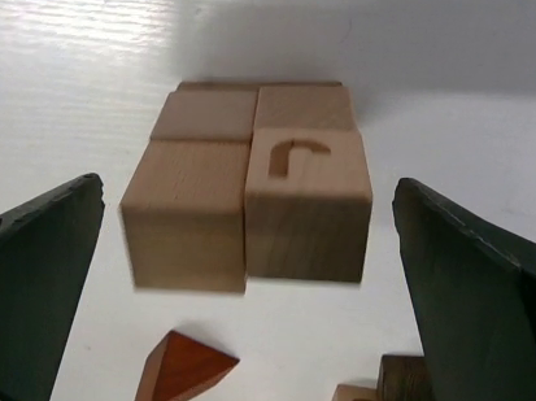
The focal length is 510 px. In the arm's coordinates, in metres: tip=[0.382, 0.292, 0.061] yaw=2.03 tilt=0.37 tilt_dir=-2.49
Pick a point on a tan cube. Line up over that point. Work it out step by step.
Tan cube: at (181, 209)
Going straight down, the gripper lands at: (246, 189)
Offset right in the picture ≈ -0.013 m
Offset up in the picture ≈ 0.012 m (as if seen from straight overhead; perspective puts the point's pixel below the landing spot)
Picture right, in the arm's axes = (cos(yaw), sin(yaw)) = (cos(2.03), sin(2.03)) = (-0.443, 0.896)
Picture up, in the arm's axes = (-sin(yaw), cos(yaw)) = (-0.896, -0.443)
Move = offset right · picture right + offset up · picture up = -0.013 · (-0.443, 0.896) + 0.012 · (-0.896, -0.443) = (-0.005, -0.017) m
New position = tip + move = (0.382, 0.292) + (-0.005, -0.017) = (0.377, 0.275) m
Distance to move = √((-0.005)² + (-0.017)²) = 0.018 m
Lined up to begin with (within 0.02 m)? 0.018 < 0.02, so yes
